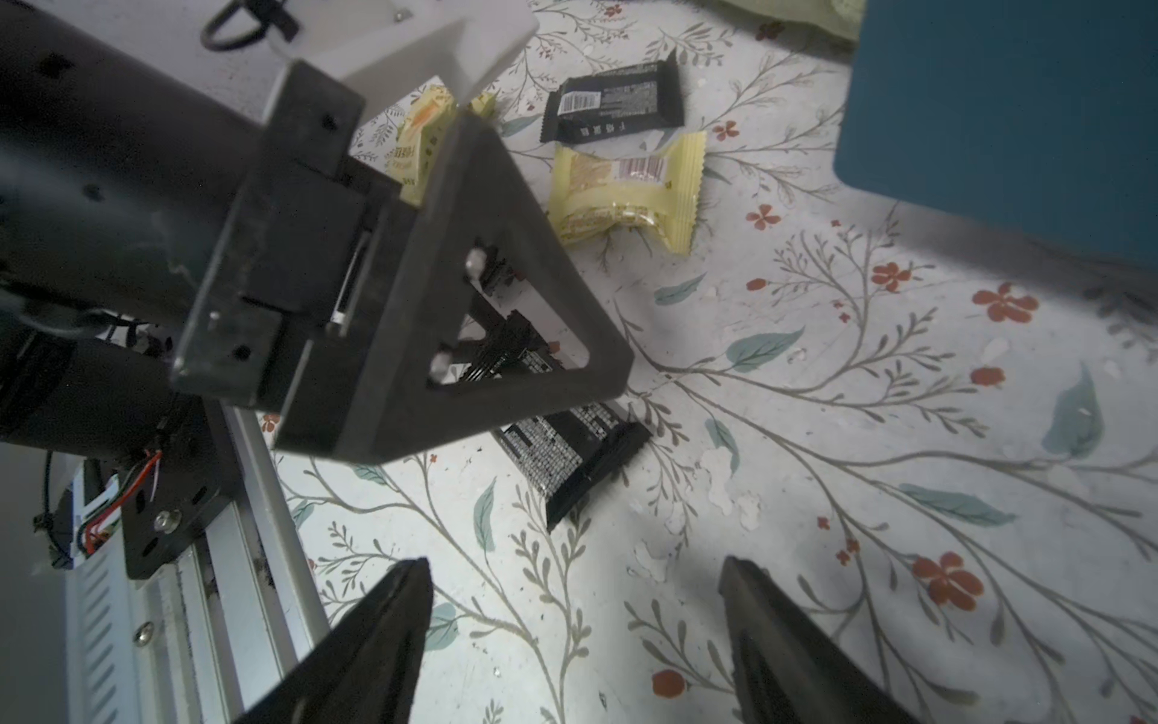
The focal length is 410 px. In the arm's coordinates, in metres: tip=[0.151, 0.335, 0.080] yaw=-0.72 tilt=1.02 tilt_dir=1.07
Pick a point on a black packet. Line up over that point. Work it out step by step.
Black packet: at (608, 104)
Spot straight below the gripper: (637, 592)
Gap right in the picture: about 0.006 m, ignoring height (the point only appears left of the landing spot because of the viewpoint)
Gap up in the picture: about 0.242 m
Picture right, in the arm's axes = (cos(yaw), sin(yaw)) = (cos(-0.72), sin(-0.72)) = (0.752, -0.659)
Picture up, in the arm's axes = (-sin(yaw), cos(yaw)) = (0.659, 0.752)
Move = gap right * picture right + gap up * picture up = 0.006 * (0.752, -0.659) + 0.242 * (0.659, 0.752) = (0.164, 0.178) m
New position = tip + move = (0.151, 0.335) + (0.164, 0.178) = (0.315, 0.513) m
Distance to move = sqrt(0.164^2 + 0.178^2) = 0.242 m
Lined up to begin with (within 0.02 m)? 0.242 >= 0.02, so no
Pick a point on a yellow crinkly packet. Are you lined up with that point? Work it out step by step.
Yellow crinkly packet: at (641, 192)
Spot straight below the gripper: (637, 592)
Gap right in the picture: about 0.021 m
Gap up in the picture: about 0.153 m
Picture right, in the arm's axes = (cos(yaw), sin(yaw)) = (cos(-0.72), sin(-0.72)) = (0.752, -0.659)
Picture up, in the arm's axes = (-sin(yaw), cos(yaw)) = (0.659, 0.752)
Move = gap right * picture right + gap up * picture up = 0.021 * (0.752, -0.659) + 0.153 * (0.659, 0.752) = (0.117, 0.101) m
New position = tip + move = (0.151, 0.335) + (0.117, 0.101) = (0.268, 0.436) m
Distance to move = sqrt(0.117^2 + 0.101^2) = 0.155 m
Lined up (within 0.02 m)? 0.155 >= 0.02, so no
